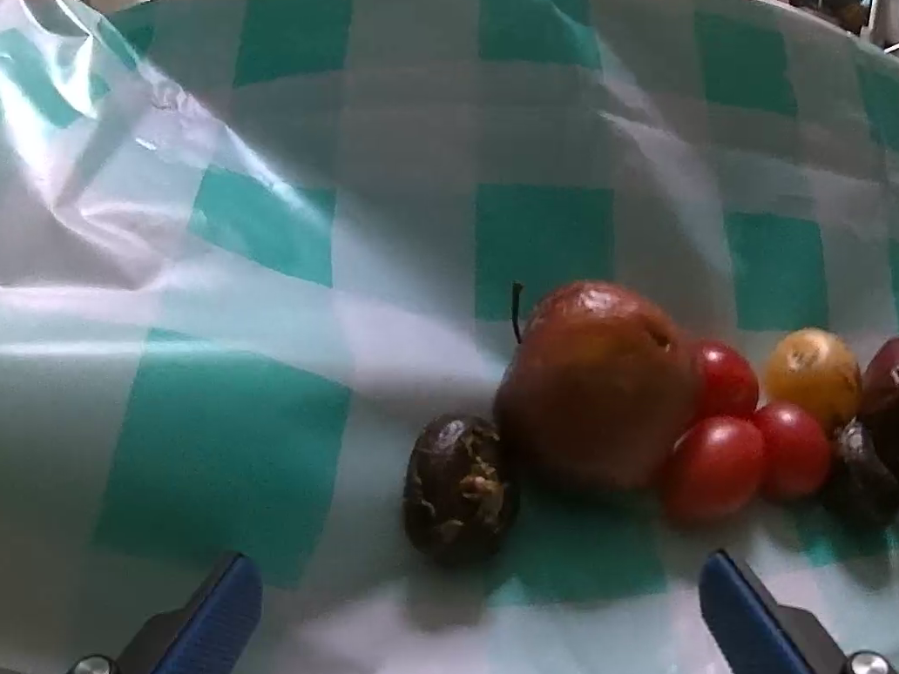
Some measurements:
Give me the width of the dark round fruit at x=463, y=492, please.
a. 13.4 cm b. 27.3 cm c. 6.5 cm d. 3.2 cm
d
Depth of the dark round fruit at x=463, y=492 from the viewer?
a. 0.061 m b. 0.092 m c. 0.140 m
c
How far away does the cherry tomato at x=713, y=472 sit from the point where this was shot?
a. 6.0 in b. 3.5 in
a
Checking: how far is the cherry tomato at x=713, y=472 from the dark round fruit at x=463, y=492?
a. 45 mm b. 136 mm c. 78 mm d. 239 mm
c
